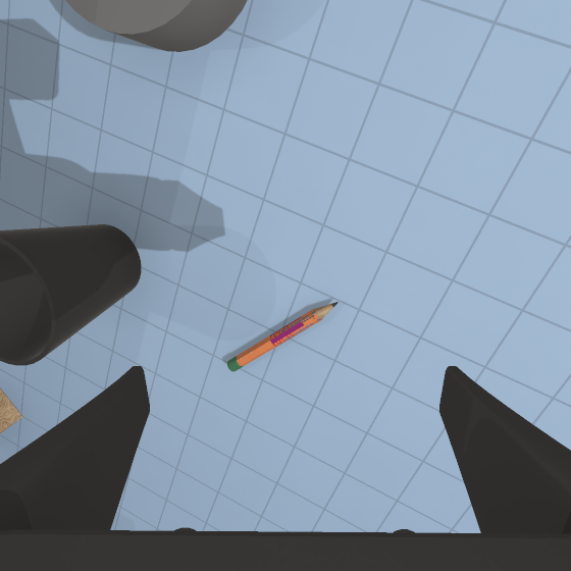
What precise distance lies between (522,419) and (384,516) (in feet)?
0.939

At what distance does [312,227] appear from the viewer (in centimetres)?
27.8

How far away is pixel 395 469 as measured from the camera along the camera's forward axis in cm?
31.6

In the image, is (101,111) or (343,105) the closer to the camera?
(343,105)

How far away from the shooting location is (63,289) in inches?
9.64

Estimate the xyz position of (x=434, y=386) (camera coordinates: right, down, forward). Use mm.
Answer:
(102, 69, 286)

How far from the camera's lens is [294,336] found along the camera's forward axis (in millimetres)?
308

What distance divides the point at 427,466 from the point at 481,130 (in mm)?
232

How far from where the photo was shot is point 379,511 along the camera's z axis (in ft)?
1.091

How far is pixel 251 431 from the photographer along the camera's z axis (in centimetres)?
34.7

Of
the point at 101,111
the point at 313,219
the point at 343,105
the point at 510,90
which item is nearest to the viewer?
the point at 510,90

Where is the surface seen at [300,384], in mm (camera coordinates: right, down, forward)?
(11, 76, 319)

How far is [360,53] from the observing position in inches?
9.38

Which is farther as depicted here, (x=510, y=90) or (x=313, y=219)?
(x=313, y=219)

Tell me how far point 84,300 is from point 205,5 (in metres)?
0.183

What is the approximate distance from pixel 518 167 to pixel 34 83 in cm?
33.4

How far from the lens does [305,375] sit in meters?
0.315
